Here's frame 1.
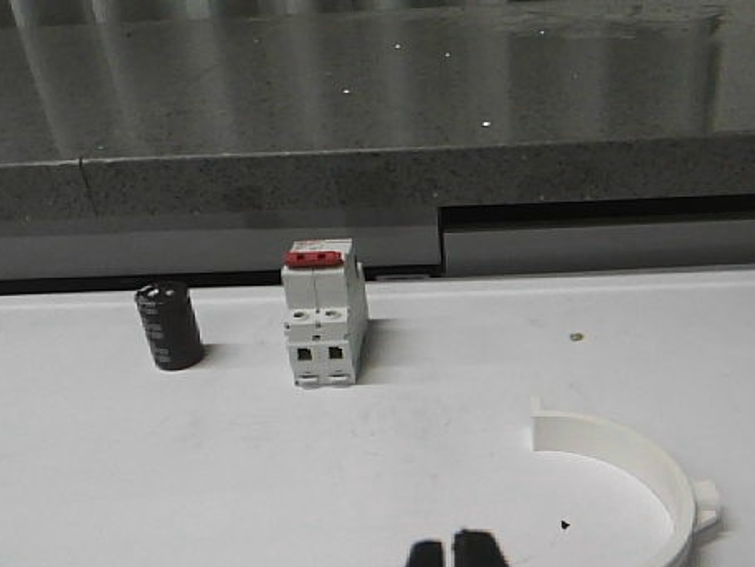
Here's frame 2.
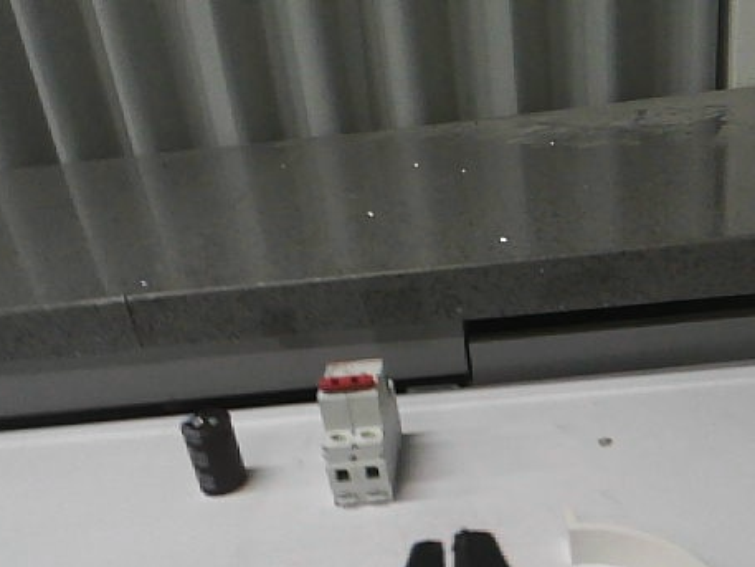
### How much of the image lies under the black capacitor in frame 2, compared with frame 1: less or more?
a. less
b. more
a.

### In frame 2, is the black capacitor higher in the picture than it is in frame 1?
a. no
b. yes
a.

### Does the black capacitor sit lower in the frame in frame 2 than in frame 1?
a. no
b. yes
b.

